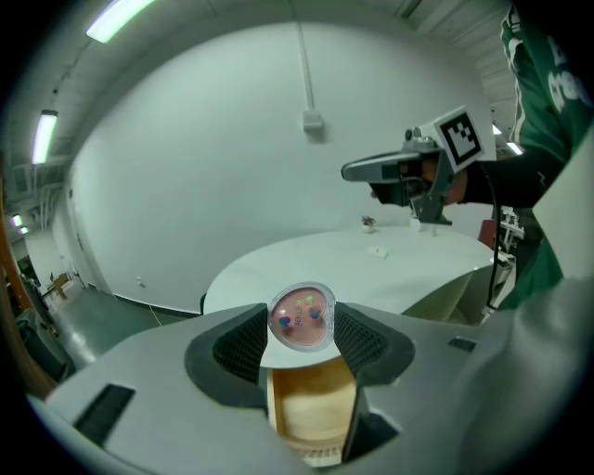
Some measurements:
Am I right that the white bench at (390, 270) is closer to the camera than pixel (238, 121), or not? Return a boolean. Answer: True
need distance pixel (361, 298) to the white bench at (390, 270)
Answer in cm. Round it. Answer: 16 centimetres
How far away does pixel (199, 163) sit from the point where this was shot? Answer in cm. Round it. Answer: 64 centimetres
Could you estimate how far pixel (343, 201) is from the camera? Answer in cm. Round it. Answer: 72 centimetres
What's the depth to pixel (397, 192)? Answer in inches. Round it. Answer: 7 inches
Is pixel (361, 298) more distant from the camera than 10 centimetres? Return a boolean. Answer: True
